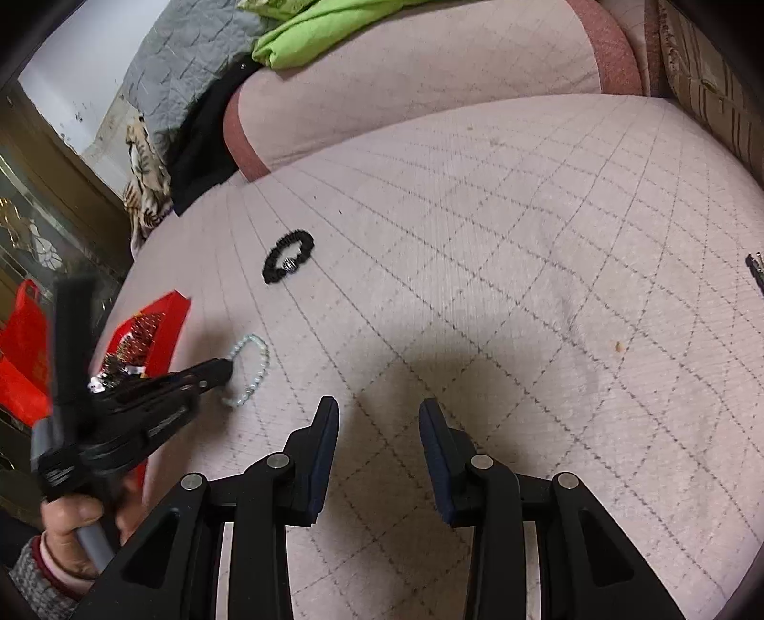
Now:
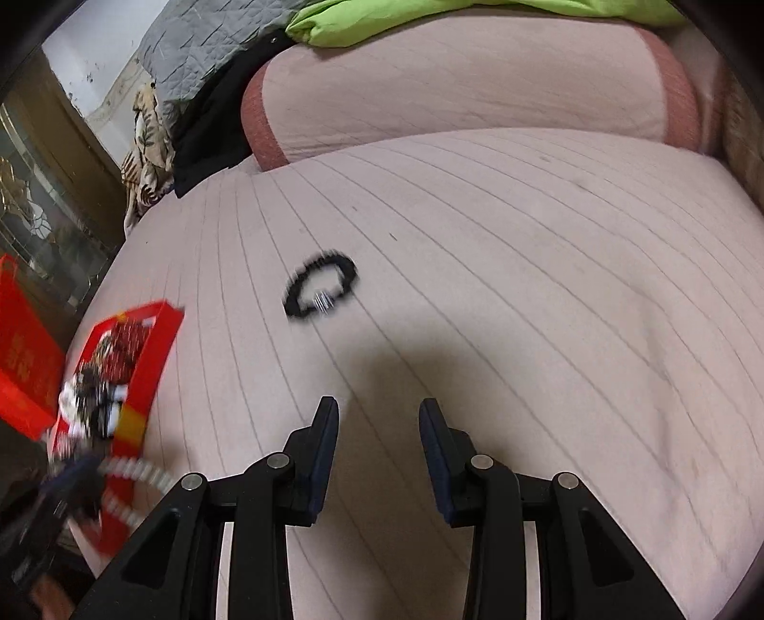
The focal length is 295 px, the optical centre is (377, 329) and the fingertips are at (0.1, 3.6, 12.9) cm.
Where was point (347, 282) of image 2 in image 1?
[307, 250]
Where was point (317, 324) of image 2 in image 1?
[286, 282]
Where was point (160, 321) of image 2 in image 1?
[171, 308]
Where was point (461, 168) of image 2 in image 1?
[399, 151]
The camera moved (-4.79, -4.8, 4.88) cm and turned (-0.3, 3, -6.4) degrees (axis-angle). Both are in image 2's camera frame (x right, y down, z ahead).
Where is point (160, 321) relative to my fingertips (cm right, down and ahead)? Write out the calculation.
In image 1: (171, 308)
Lens distortion: too large to triangulate
Depth by eye ≈ 22.8 cm
Right of the camera ≈ -21.0 cm
Down from the camera ≈ -0.8 cm
From the fingertips = (right, down, depth) - fingertips = (-21.0, -0.8, 22.8) - (0.1, 3.6, 12.9) = (-21.1, -4.4, 9.9) cm
Is that point where the fingertips would close? no
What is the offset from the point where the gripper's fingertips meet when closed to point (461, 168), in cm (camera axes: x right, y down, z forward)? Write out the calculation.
In image 1: (399, 151)
Lens distortion: too large to triangulate
Depth by eye ≈ 24.3 cm
Right of the camera ≈ 8.1 cm
Down from the camera ≈ -15.4 cm
From the fingertips = (right, down, depth) - fingertips = (8.1, -15.4, 24.3) - (0.1, 3.6, 12.9) = (8.0, -19.0, 11.4) cm
Is that point where the fingertips would close? no
